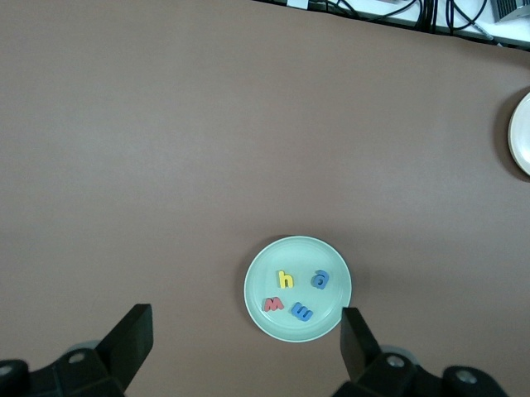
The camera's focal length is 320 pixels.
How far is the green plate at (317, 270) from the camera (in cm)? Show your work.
Real span ≈ 19.9 cm
Opposite edges: (259, 327), (335, 251)
Span in pixels = √((335 − 259)² + (327 − 251)²) = 107 px
Depth = focal length × real span ÷ span in pixels = 320 × 19.9 ÷ 107 = 59.5 cm
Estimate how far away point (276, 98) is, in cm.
59.9
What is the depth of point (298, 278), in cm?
61.0
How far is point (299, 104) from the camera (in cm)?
60.3
